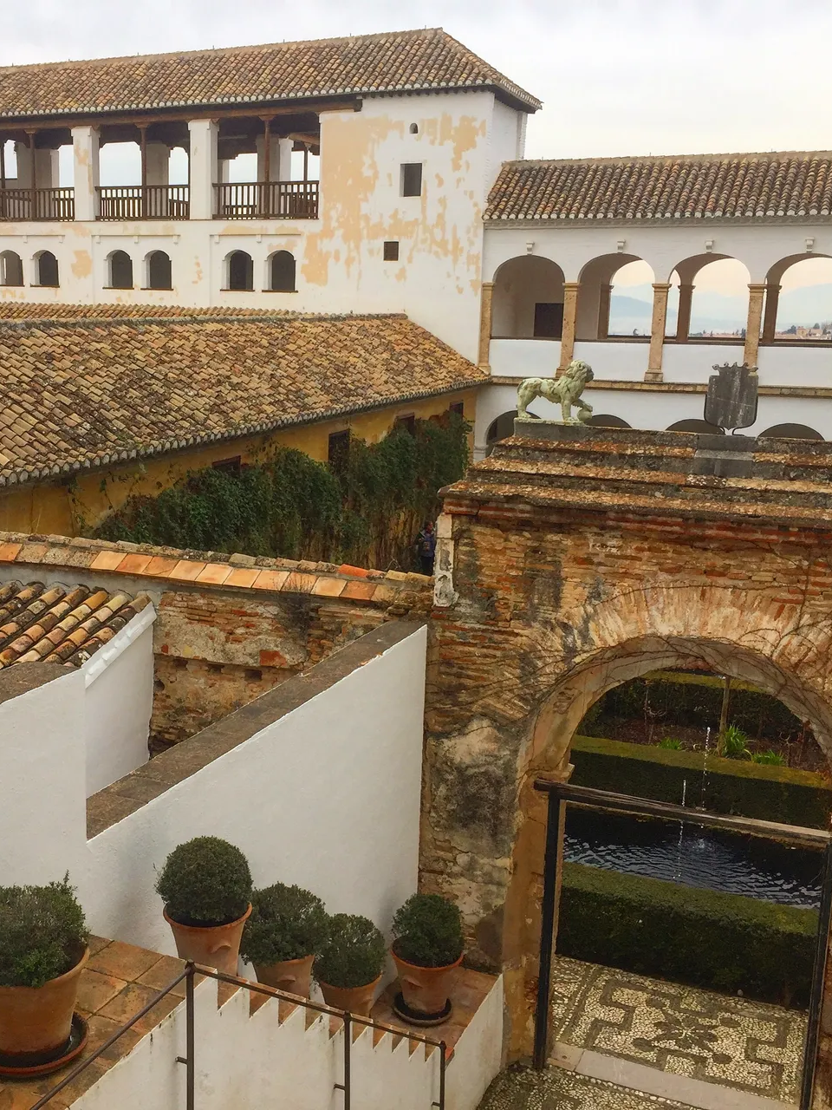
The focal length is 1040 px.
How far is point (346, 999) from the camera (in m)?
5.973
